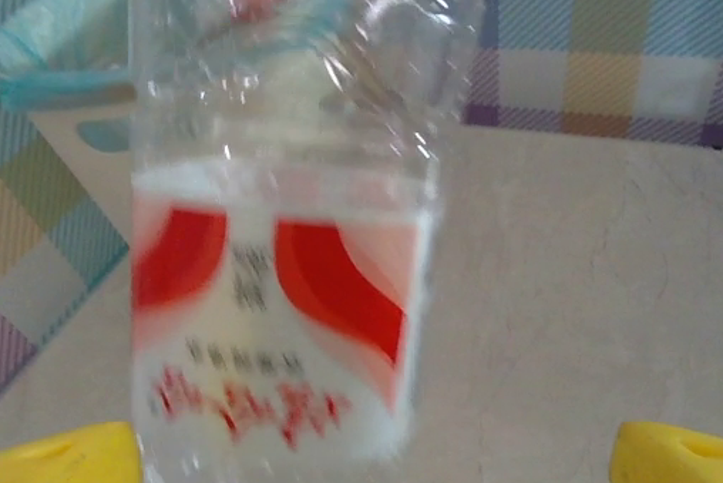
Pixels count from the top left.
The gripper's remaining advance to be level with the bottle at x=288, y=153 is 24 mm.
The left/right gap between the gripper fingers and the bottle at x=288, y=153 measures 15 mm to the left.
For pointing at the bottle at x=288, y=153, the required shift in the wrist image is up.
